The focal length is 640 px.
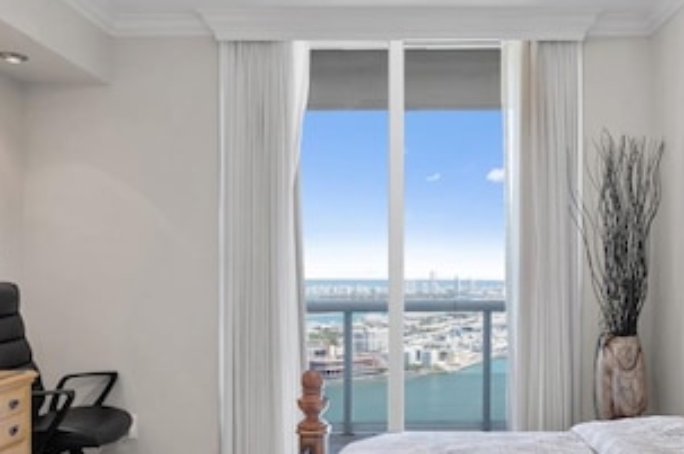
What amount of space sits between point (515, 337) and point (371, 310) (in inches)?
36.0

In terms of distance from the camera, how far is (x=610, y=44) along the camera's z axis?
3.42 metres

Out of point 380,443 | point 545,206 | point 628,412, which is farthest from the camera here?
point 545,206

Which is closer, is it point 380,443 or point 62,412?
point 380,443

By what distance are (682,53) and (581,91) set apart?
58 cm

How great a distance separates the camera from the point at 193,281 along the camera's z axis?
3704 millimetres

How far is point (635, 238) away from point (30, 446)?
10.0 feet

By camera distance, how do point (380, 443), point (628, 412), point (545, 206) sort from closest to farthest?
point (380, 443) → point (628, 412) → point (545, 206)

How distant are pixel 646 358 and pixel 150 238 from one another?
2.85 metres

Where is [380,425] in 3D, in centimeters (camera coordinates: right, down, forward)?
(26, 124, 393)

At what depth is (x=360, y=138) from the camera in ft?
12.4

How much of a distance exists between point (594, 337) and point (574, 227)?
624mm

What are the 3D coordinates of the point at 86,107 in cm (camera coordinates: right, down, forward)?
(-138, -66, 382)

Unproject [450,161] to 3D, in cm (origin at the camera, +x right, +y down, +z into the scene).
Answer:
(65, -38, 370)

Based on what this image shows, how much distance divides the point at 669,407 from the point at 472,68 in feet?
7.10

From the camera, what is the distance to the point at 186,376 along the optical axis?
3677 mm

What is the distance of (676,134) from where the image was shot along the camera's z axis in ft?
10.0

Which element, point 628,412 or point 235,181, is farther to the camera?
point 235,181

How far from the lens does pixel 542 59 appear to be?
3462 millimetres

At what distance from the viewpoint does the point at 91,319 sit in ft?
12.3

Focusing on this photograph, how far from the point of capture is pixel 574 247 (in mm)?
3376

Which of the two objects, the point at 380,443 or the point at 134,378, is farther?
the point at 134,378

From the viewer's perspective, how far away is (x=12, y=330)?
346 cm
